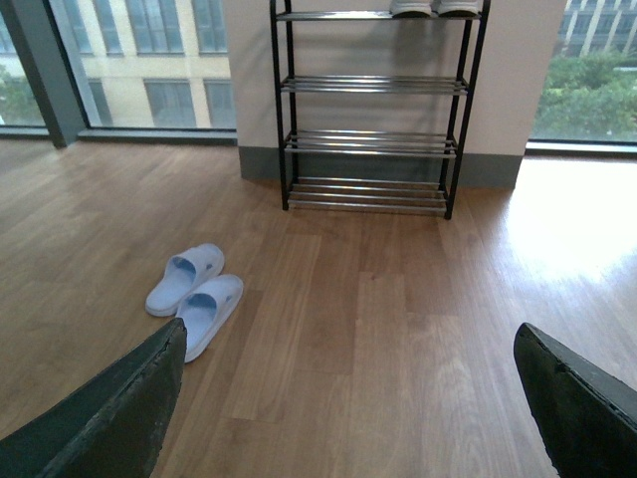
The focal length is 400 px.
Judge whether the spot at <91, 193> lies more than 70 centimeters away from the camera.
yes

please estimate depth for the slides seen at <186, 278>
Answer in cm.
about 89.4 centimeters

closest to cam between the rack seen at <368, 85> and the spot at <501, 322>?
the spot at <501, 322>

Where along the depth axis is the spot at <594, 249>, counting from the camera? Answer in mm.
about 1052 millimeters

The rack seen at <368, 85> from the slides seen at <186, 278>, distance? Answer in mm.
about 729 millimeters

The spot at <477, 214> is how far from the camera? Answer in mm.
about 1211 millimeters

